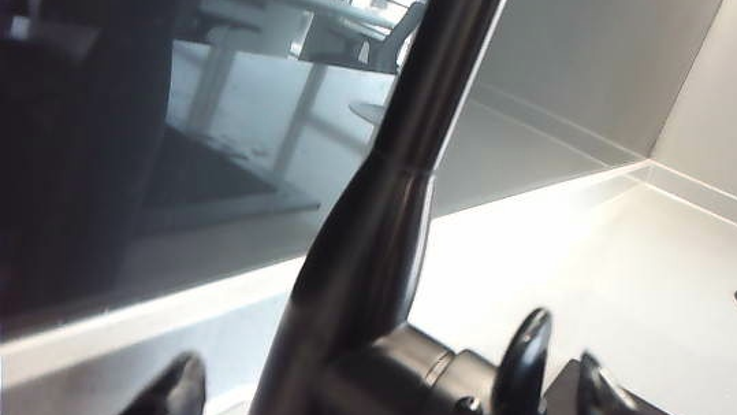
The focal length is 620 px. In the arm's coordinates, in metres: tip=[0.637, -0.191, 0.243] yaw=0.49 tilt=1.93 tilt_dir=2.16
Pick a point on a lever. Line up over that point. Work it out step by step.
Lever: at (523, 365)
Going straight down, the gripper lands: below the image
Offset right in the image ≈ 0.027 m
Offset up in the image ≈ 0.027 m
Image right, in the arm's axes = (cos(yaw), sin(yaw)) = (cos(0.49), sin(0.49)) = (0.882, 0.471)
Image up, in the arm's axes = (-sin(yaw), cos(yaw)) = (-0.471, 0.882)
Move = offset right × image right + offset up × image up = 0.027 × (0.882, 0.471) + 0.027 × (-0.471, 0.882) = (0.011, 0.037) m
Target = tip + move = (0.637, -0.191) + (0.011, 0.037) = (0.648, -0.154) m
Distance to move = √(0.011² + 0.037²) = 0.039 m
Lined up before the move (within 0.02 m)? 0.039 ≥ 0.02, so no
